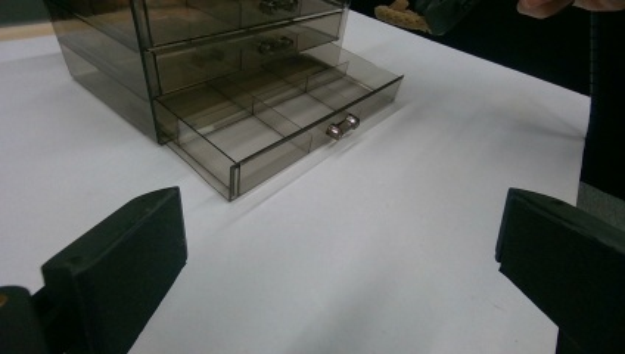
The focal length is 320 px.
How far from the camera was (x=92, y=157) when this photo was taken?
0.219 meters

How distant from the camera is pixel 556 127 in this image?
367 millimetres

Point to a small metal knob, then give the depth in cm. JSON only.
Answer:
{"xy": [342, 126], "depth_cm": 26.5}

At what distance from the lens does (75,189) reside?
197mm

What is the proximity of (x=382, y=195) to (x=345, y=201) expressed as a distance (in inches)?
1.20

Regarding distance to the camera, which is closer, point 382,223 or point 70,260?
point 70,260

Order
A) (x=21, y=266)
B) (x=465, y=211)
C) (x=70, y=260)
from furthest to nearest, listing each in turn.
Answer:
(x=465, y=211), (x=21, y=266), (x=70, y=260)

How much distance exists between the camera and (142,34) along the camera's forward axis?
186 mm

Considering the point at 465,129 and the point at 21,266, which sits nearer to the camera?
the point at 21,266

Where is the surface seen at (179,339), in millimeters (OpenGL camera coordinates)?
(-61, -74, -145)

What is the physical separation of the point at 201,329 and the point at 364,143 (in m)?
0.194

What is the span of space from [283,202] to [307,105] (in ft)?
0.430

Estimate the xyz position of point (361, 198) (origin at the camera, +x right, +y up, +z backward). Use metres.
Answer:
(0.036, -0.015, -0.233)

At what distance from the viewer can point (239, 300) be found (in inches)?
6.45

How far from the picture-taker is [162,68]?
0.208 metres

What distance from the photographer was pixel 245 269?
17.6 cm

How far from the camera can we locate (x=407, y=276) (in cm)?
19.0

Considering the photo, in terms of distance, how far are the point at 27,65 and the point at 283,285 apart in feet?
1.030
